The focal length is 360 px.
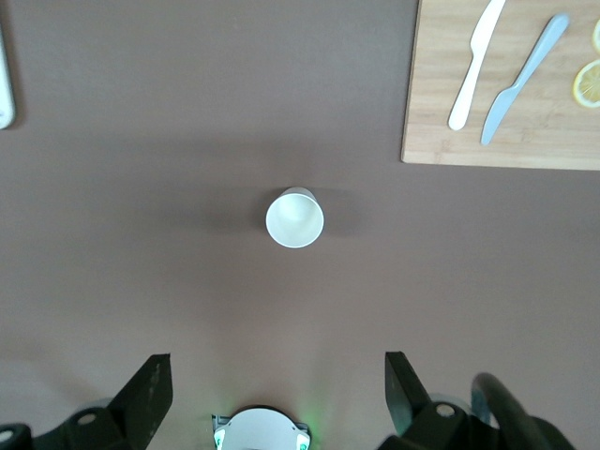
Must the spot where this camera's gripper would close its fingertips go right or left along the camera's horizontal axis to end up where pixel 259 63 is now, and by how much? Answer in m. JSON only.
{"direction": "left", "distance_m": 0.049}

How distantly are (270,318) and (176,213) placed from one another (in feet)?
0.786

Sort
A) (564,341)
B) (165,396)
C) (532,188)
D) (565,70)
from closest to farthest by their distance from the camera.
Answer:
(165,396)
(565,70)
(532,188)
(564,341)

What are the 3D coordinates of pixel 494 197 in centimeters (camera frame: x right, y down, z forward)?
(29.3, -4.5, 55.0)

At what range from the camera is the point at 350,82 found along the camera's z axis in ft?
1.653

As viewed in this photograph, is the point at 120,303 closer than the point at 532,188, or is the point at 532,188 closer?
the point at 532,188

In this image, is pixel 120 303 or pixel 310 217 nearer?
pixel 310 217

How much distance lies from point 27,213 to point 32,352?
0.933 ft

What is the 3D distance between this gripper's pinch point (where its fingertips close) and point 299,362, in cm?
53.7

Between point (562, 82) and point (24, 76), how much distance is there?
75.0cm

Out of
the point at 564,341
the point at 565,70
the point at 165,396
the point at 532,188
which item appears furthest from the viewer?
the point at 564,341

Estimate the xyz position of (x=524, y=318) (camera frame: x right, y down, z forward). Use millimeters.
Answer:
(382, 158, 618)

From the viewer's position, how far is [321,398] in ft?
2.274

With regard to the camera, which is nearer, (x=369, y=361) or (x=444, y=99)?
(x=444, y=99)

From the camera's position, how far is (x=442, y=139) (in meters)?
0.513

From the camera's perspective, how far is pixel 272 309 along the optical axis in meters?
0.630

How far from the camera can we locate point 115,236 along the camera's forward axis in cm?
59.4

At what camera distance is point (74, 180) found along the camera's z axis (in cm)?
56.4

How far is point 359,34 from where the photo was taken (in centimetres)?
48.3

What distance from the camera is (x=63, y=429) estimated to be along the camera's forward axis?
3.90 inches

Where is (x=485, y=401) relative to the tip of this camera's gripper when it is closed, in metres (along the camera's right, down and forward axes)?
(0.066, -0.007, -0.055)

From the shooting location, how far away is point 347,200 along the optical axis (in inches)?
22.07

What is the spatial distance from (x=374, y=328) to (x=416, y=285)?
0.353 ft

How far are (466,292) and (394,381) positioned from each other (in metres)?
0.531

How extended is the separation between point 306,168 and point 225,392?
46.0cm

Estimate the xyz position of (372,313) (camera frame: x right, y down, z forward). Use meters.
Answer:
(0.122, 0.150, 0.626)

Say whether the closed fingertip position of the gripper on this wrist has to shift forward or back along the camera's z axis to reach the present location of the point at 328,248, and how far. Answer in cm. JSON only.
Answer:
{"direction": "forward", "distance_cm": 42.5}
